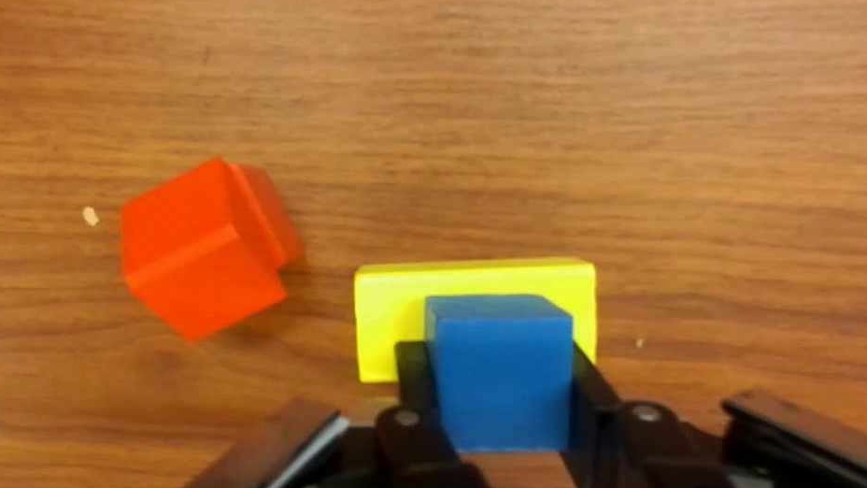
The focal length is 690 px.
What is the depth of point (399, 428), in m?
0.122
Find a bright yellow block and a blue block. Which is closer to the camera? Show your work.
Bright yellow block: pixel (392, 285), depth ≈ 17.2 cm
Blue block: pixel (501, 337), depth ≈ 14.8 cm
Compare the depths: 14.8 < 17.2
Answer: blue block
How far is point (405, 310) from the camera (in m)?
0.173
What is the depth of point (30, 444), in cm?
21.9
